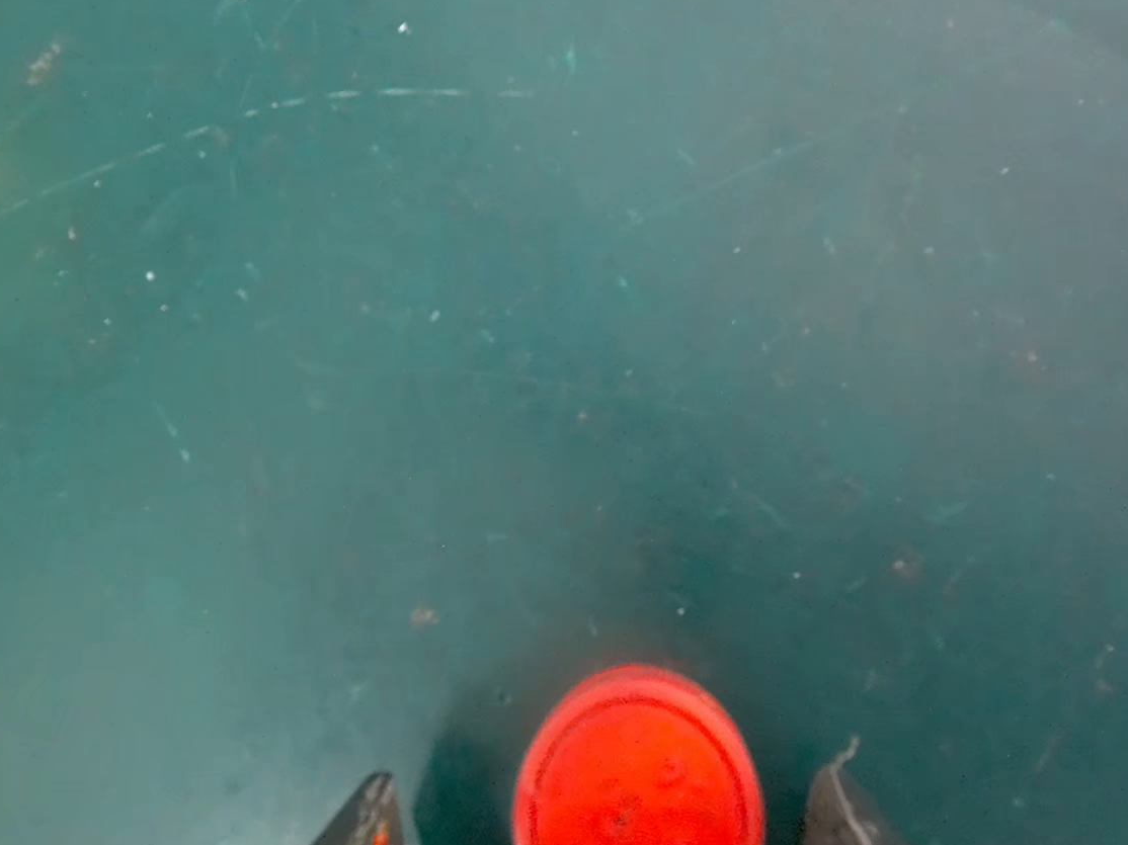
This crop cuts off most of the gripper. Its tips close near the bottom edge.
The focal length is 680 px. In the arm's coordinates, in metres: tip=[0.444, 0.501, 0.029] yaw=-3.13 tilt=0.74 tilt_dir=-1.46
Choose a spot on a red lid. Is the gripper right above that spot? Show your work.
Red lid: pixel (641, 816)
Spot straight below the gripper: (590, 814)
Error right in the picture ≈ 0.007 m
Error up in the picture ≈ 0.002 m
Picture right, in the arm's axes = (cos(yaw), sin(yaw)) = (cos(-3.13), sin(-3.13)) = (-1.000, -0.012)
Picture up, in the arm's axes = (-sin(yaw), cos(yaw)) = (0.012, -1.000)
Move = error right * picture right + error up * picture up = 0.007 * (-1.000, -0.012) + 0.002 * (0.012, -1.000) = (-0.007, -0.002) m
Goal = tip + move = (0.444, 0.501) + (-0.007, -0.002) = (0.437, 0.499) m
Distance to move = sqrt((-0.007)^2 + (-0.002)^2) = 0.007 m
Lined up (within 0.02 m)? 0.007 < 0.02, so yes
